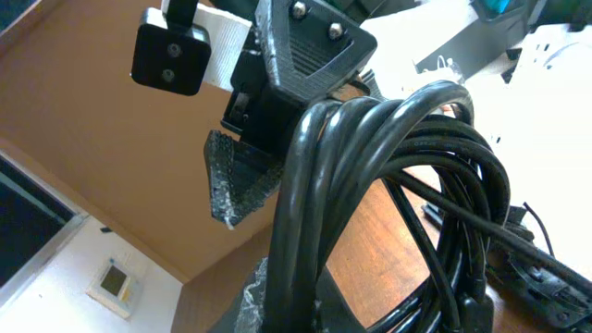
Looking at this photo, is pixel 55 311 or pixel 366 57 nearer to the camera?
pixel 366 57

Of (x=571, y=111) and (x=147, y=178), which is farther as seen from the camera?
(x=147, y=178)

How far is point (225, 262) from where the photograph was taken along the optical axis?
3.184 ft

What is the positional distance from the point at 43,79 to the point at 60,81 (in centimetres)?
3.9

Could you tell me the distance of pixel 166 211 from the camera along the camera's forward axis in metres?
0.92

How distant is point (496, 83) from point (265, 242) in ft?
7.97

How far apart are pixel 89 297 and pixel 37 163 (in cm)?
40.6

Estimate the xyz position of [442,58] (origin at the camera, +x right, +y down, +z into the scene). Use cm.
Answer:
(126.0, -93.6, 257.6)

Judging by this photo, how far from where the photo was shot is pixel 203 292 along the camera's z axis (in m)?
0.91

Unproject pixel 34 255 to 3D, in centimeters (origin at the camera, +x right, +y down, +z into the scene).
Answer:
(-62.8, 21.3, 71.3)

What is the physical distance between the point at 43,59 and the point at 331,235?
3.105 ft

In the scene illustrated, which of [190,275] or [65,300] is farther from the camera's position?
[190,275]

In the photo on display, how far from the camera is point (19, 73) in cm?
73.3

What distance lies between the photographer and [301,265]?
2.86 inches

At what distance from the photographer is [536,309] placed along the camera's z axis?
36.7 cm

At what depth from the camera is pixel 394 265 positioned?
571 millimetres

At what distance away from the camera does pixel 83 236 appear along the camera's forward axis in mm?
810
